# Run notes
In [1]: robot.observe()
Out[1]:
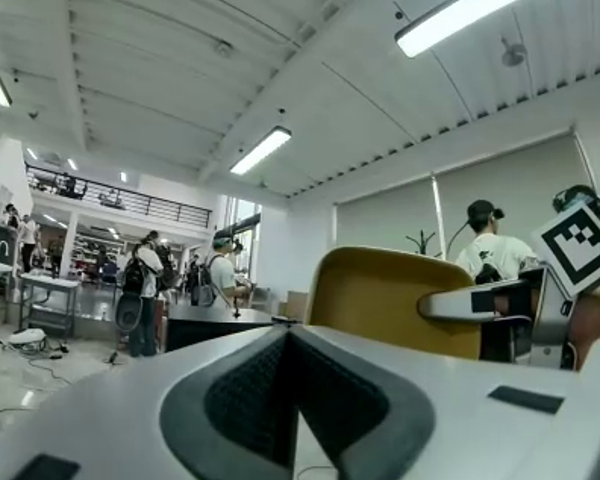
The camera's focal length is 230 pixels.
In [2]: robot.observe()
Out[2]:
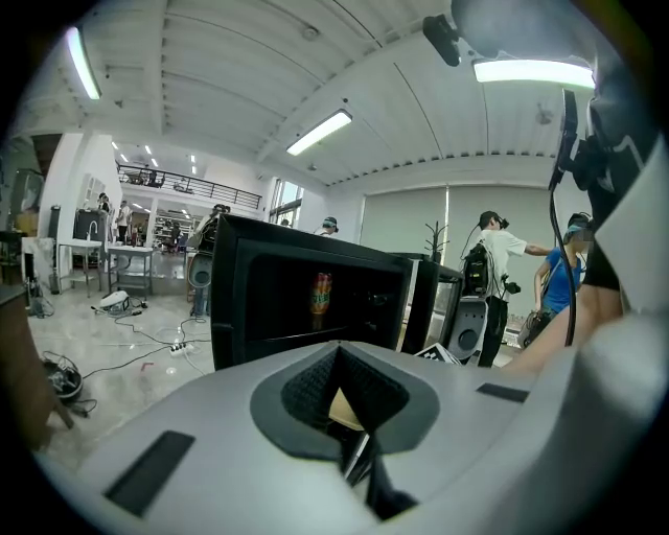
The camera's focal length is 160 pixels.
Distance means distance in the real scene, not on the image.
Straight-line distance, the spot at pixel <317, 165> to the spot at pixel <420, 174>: 2.0 m.
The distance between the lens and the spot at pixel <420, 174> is 2.3 m.
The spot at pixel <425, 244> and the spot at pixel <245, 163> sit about 3.7 m from each other.
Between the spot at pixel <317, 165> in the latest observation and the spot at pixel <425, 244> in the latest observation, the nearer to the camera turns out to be the spot at pixel <425, 244> in the latest observation.
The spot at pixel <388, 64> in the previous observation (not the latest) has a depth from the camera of 1.5 m.
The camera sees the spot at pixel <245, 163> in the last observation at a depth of 2.5 m.
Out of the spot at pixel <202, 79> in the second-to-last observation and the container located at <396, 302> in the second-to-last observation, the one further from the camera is the spot at pixel <202, 79> in the second-to-last observation.
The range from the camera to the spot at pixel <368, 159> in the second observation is 2.5 m.
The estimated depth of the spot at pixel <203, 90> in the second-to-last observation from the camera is 1.8 m.
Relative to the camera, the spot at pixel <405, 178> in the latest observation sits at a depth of 2.5 m.
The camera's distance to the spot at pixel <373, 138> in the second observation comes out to 1.9 m.
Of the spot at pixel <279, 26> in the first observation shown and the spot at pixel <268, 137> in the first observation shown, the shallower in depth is the spot at pixel <279, 26> in the first observation shown.
